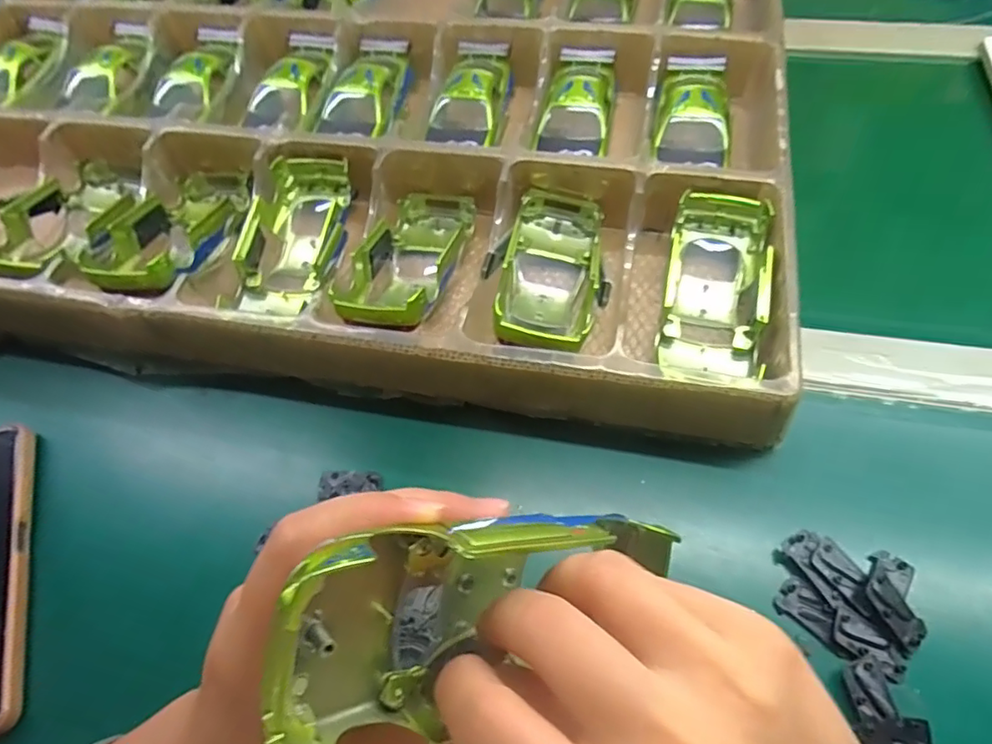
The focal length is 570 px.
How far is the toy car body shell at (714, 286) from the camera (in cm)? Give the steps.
Edge pixels: (729, 194), (707, 379)
Physical span ≈ 10.6 cm
Span in the image = √((729 - 707)² + (379 - 194)²) = 186 px
Distance from the camera = focal length × physical span / span in the image = 570 × 10.6 / 186 = 32.5 cm
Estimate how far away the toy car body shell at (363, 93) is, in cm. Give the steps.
Edge pixels: (400, 39), (344, 135)
Physical span ≈ 8.6 cm
Span in the image = √((400 - 344)² + (135 - 39)²) = 111 px
Distance from the camera = focal length × physical span / span in the image = 570 × 8.6 / 111 = 44.2 cm
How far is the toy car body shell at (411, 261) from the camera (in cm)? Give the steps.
Edge pixels: (457, 196), (361, 326)
Physical span ≈ 9.8 cm
Span in the image = √((457 - 361)² + (326 - 196)²) = 162 px
Distance from the camera = focal length × physical span / span in the image = 570 × 9.8 / 162 = 34.5 cm
